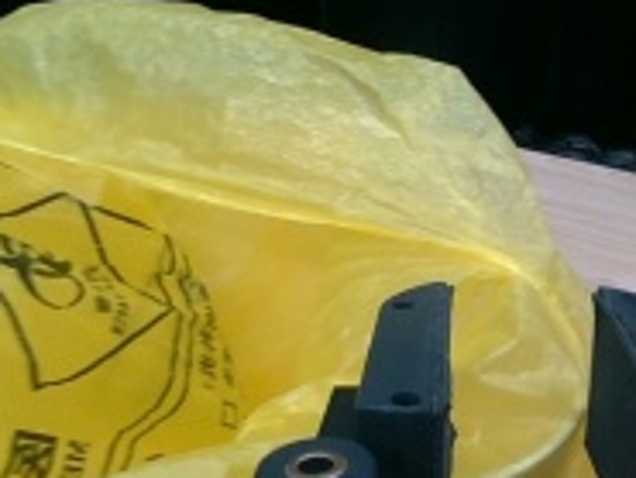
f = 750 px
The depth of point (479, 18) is 166.6 cm.
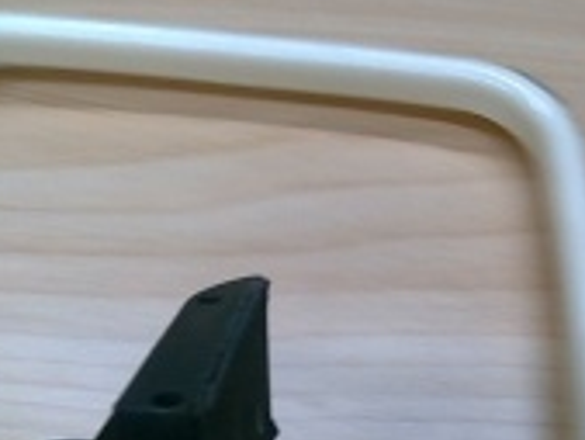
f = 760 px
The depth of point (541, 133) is 16.6 cm.
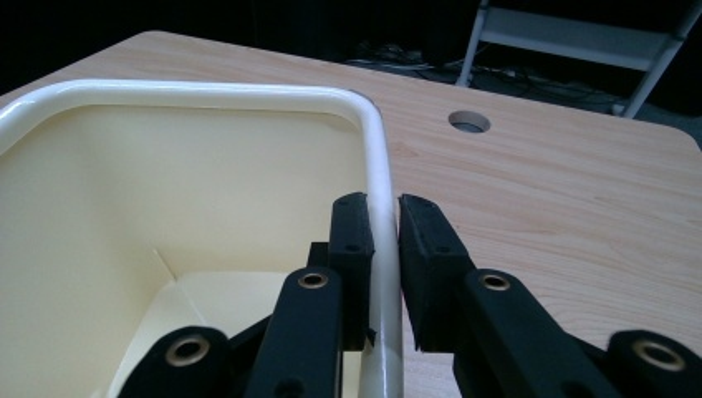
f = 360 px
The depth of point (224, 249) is 24.6 cm.
